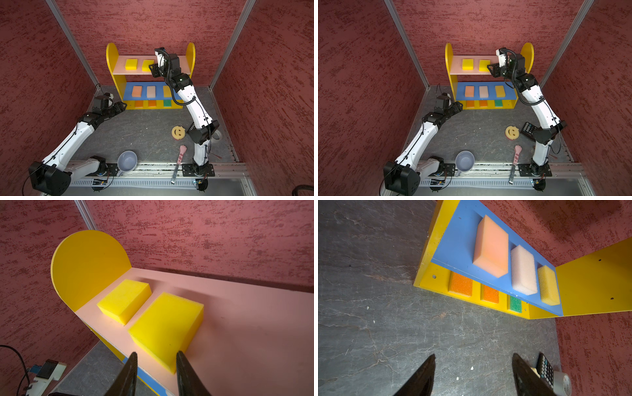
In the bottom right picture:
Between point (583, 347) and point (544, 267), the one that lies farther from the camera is point (583, 347).
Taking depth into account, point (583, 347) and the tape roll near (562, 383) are 25 cm apart.
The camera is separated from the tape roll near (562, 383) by 50 cm.
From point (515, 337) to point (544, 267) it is 27 cm.
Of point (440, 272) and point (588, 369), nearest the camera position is point (440, 272).
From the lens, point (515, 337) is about 46 cm away.
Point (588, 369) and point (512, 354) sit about 49 cm from each other.
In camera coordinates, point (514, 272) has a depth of 28 cm.
